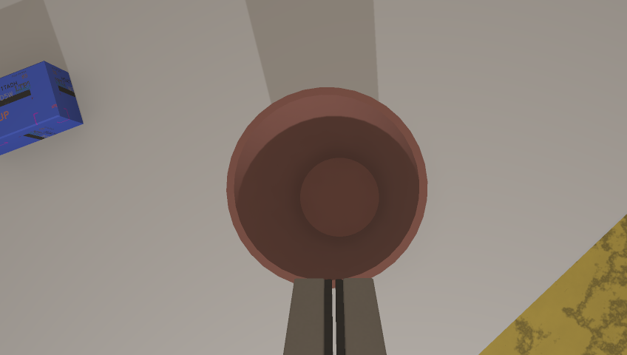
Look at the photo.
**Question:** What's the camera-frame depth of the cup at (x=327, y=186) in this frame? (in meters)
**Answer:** Somewhere near 0.291 m.

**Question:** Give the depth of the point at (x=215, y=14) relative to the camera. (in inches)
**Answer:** It's about 12.3 in away.

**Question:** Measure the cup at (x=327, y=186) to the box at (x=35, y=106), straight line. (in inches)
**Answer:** Roughly 7.2 in in a straight line.

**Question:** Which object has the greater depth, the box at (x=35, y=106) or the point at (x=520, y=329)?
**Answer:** Probably the point at (x=520, y=329).

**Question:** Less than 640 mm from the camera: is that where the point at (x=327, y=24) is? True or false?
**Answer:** True.

